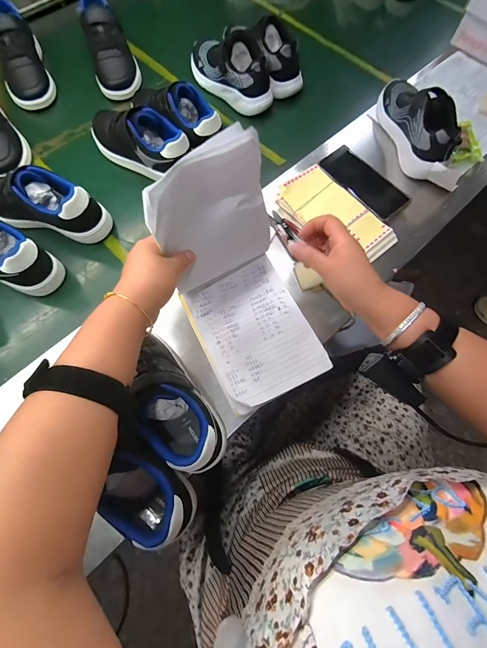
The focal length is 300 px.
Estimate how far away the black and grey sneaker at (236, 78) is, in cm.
60.6
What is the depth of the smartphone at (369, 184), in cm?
52.6
